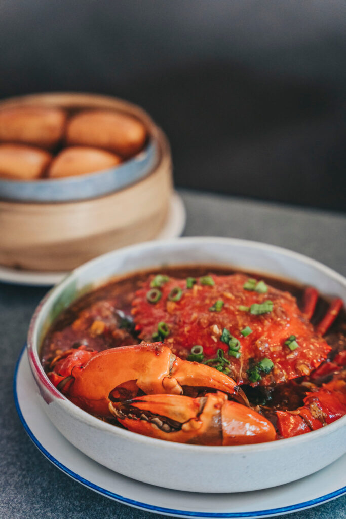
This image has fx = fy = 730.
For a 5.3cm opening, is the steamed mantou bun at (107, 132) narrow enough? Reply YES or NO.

YES.

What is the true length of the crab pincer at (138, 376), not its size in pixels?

~11cm.

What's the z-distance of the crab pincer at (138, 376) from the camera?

~44cm.

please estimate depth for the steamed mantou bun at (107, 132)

~73cm.

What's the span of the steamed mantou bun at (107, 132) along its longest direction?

~8cm.

